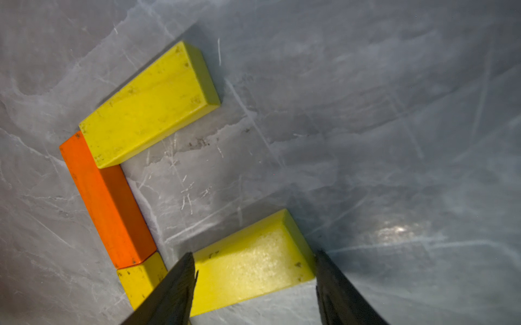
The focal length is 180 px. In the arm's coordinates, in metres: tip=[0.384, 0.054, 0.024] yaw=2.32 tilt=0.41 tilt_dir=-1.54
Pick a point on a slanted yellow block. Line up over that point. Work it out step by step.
Slanted yellow block: pixel (140, 278)
Spot straight below the gripper: (256, 263)
Error right in the picture: about -0.082 m
Error up in the picture: about -0.031 m
Picture right, in the arm's axes = (cos(yaw), sin(yaw)) = (cos(2.32), sin(2.32)) = (-0.681, 0.732)
Picture up, in the arm's axes = (-sin(yaw), cos(yaw)) = (-0.732, -0.681)
Move = error right * picture right + error up * picture up = -0.082 * (-0.681, 0.732) + (-0.031) * (-0.732, -0.681) = (0.079, -0.039) m
Goal = tip + move = (0.384, 0.054) + (0.079, -0.039) = (0.463, 0.015) m
Length of the move = sqrt(0.079^2 + (-0.039)^2) = 0.088 m
Lined up before moving (within 0.02 m)? 0.088 >= 0.02, so no
